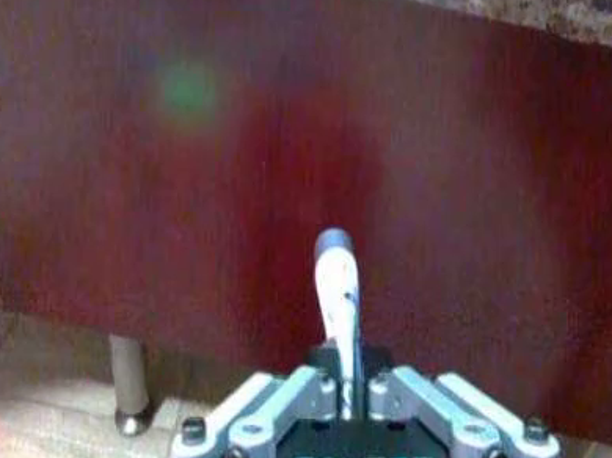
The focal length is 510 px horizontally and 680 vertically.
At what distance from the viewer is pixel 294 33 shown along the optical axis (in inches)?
16.79

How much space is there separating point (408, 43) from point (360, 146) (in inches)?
3.42

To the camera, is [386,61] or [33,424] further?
[33,424]

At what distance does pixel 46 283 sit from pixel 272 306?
26.4 centimetres

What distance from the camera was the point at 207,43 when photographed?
438 millimetres

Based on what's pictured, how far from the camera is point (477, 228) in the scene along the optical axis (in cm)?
50.8

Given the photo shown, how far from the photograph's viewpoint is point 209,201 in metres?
0.524

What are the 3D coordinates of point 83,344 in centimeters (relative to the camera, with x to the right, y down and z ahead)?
(-36.0, 14.0, 84.8)

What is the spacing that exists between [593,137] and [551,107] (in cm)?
4.8

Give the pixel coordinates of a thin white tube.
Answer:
[335, 276]

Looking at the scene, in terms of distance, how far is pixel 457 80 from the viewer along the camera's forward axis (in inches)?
17.10

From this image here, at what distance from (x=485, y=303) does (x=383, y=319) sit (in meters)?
0.112

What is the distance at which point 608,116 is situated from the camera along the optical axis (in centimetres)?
43.7

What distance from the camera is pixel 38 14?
43.8cm

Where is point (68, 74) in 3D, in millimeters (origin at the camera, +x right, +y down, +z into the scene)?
(-215, -105, 464)

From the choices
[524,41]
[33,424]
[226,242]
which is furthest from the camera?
[33,424]

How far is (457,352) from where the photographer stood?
0.594 meters
